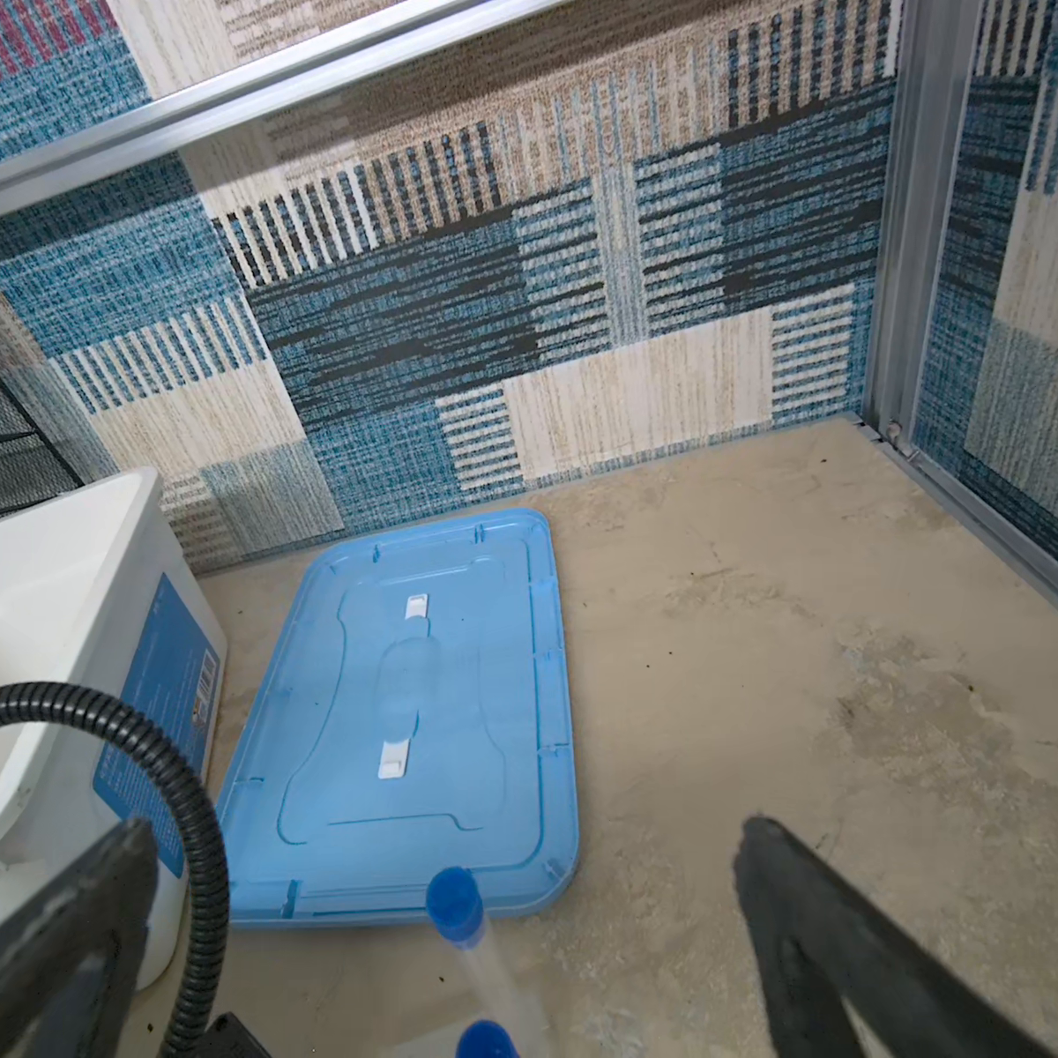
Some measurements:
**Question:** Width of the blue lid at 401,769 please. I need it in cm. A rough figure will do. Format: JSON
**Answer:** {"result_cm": 25}

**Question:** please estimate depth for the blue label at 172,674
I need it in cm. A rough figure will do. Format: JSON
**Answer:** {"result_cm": 44}

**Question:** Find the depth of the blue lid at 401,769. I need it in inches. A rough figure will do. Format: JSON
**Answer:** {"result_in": 16}

